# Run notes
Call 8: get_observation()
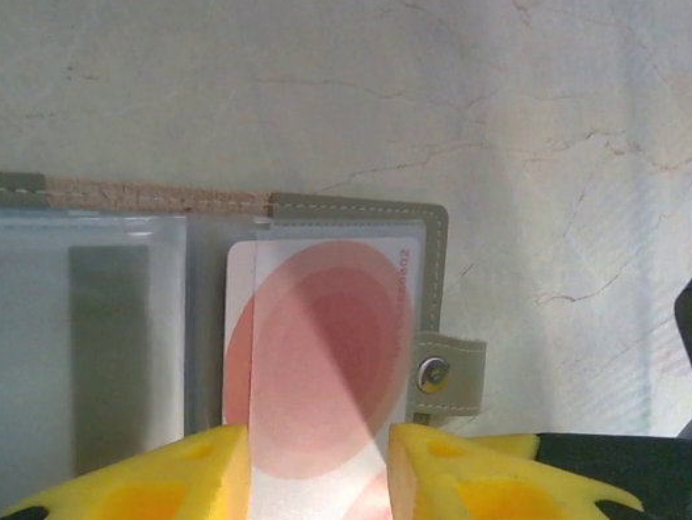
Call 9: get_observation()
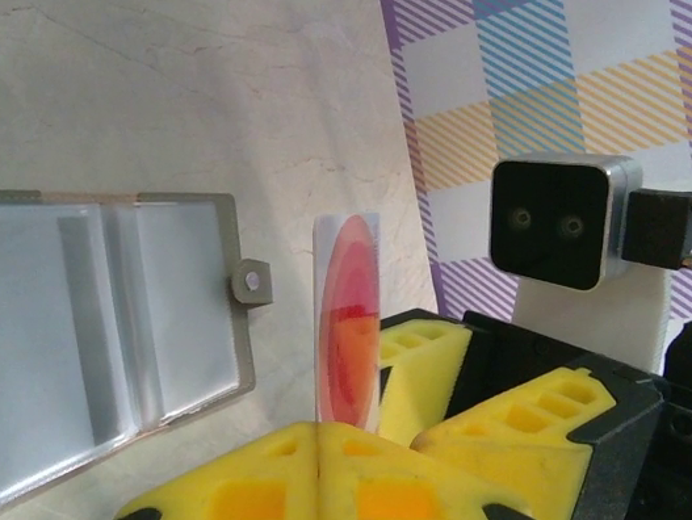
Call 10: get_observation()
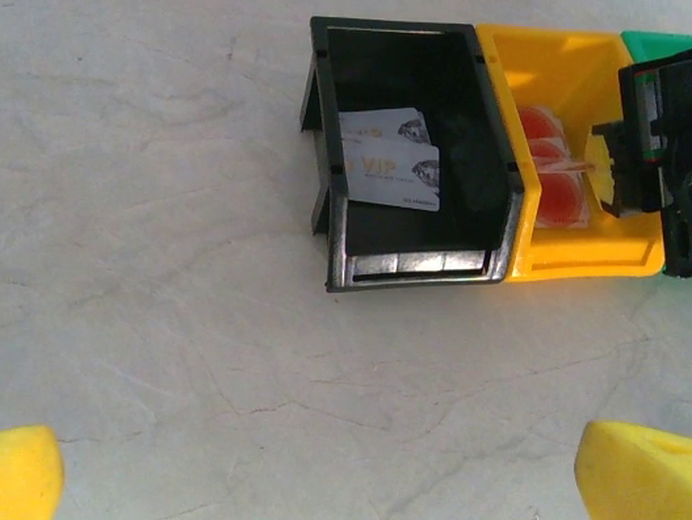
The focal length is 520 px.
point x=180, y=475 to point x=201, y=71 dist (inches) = 11.9
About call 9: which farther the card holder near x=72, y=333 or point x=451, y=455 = card holder near x=72, y=333
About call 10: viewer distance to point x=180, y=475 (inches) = 11.4
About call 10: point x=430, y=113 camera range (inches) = 16.4
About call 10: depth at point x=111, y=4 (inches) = 16.6
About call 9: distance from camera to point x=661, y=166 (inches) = 20.8
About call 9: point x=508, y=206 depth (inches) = 7.1
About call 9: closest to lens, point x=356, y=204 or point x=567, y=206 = point x=567, y=206
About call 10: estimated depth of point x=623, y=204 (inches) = 10.6
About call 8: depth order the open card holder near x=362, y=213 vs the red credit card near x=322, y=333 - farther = open card holder
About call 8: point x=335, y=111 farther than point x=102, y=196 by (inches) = 1.4
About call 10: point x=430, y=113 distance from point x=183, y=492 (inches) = 12.7
